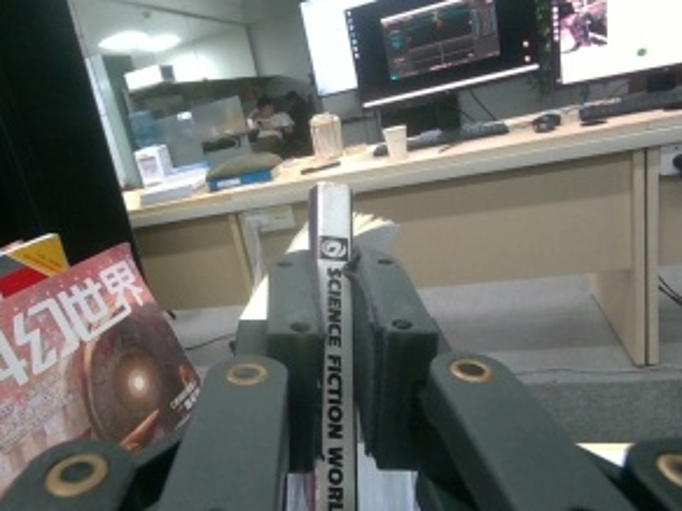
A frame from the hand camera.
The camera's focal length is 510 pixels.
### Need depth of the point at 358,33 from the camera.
1819 millimeters

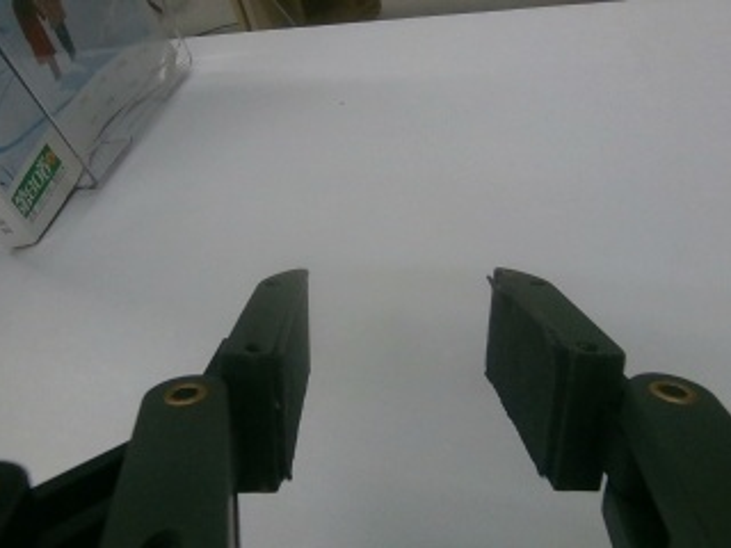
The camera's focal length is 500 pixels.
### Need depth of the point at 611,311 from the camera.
183 millimeters

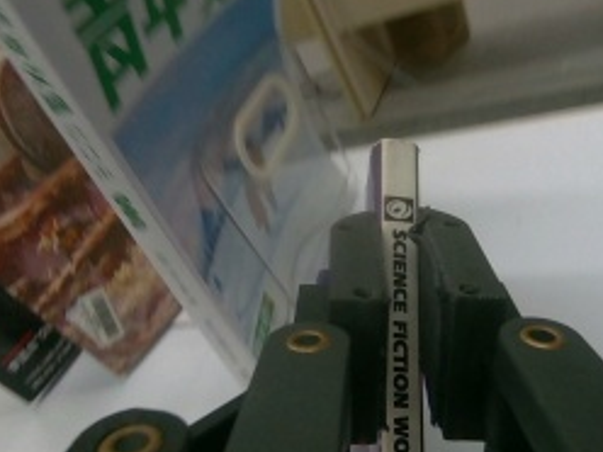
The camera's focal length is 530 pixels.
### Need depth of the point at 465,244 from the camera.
93 millimeters

